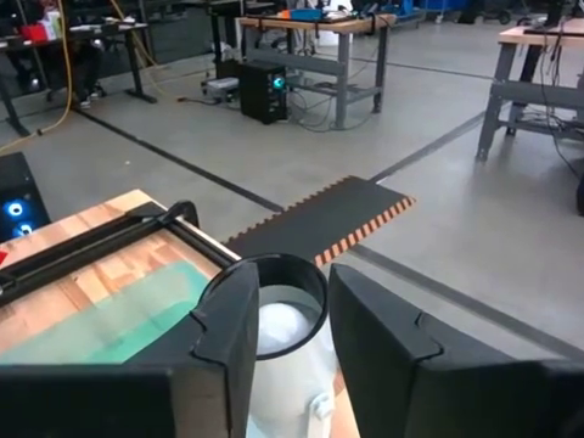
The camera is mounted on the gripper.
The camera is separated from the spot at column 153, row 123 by 367 cm.
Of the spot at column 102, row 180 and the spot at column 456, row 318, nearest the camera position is the spot at column 456, row 318.
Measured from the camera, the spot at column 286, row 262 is 35 cm away.
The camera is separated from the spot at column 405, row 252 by 202 cm.
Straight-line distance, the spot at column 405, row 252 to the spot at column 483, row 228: 50 cm.
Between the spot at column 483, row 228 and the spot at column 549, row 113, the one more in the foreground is the spot at column 483, row 228.
